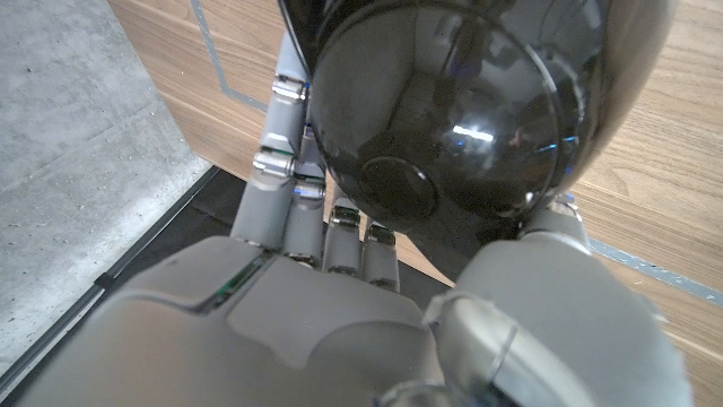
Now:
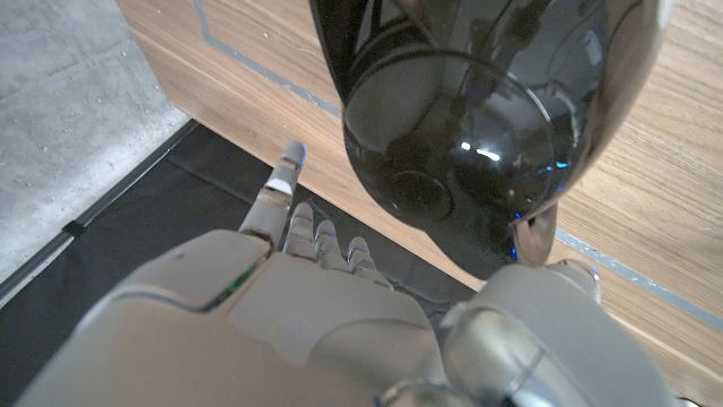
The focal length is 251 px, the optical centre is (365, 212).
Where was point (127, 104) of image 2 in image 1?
[155, 158]
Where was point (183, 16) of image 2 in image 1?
[203, 73]
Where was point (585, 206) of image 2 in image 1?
[635, 217]
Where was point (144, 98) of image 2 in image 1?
[170, 151]
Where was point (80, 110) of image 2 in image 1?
[114, 168]
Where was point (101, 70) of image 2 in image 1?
[132, 130]
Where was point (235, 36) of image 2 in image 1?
[250, 85]
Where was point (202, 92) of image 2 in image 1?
[222, 139]
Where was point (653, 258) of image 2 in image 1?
out of view
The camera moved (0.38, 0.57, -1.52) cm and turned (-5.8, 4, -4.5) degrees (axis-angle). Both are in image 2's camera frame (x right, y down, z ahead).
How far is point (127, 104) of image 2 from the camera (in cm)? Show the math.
Match in image 1: (155, 158)
Lens distortion: small, but non-square pixels can throw off triangulation
Depth by eye ≈ 58.5 cm
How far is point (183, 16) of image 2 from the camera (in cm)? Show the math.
Match in image 1: (203, 73)
Lens distortion: small, but non-square pixels can throw off triangulation
Depth by eye ≈ 40.3 cm
